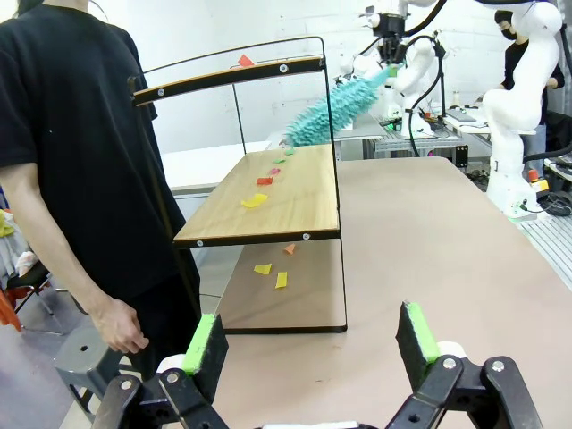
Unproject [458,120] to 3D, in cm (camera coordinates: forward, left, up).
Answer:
(208.0, -125.8, 73.1)

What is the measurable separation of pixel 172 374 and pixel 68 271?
505 millimetres

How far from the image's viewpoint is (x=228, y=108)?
10.506 feet

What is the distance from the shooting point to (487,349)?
340 millimetres

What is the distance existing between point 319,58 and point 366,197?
1.886 ft

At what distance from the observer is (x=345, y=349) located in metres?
0.391

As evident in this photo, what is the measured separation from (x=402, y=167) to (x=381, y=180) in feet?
0.442

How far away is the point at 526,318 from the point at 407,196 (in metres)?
0.473

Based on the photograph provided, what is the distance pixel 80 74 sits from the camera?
0.440 m

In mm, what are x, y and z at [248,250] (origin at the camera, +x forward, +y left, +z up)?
(653, 79, -63)

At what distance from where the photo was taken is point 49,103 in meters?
0.403

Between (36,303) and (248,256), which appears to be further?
(36,303)

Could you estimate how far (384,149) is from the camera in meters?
1.973

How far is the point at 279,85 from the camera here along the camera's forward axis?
132.24 inches

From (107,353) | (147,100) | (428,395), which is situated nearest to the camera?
(428,395)

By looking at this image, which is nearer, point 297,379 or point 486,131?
point 297,379

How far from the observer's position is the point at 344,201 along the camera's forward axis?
806 millimetres

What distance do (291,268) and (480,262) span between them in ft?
1.129

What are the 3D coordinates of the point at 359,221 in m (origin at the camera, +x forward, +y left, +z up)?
(0.699, -0.160, -0.003)

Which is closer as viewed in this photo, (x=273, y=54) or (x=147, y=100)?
(x=147, y=100)

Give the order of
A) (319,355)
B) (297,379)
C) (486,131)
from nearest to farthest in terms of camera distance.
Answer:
1. (297,379)
2. (319,355)
3. (486,131)

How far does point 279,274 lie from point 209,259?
1.821m

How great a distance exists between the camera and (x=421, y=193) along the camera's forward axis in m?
0.797
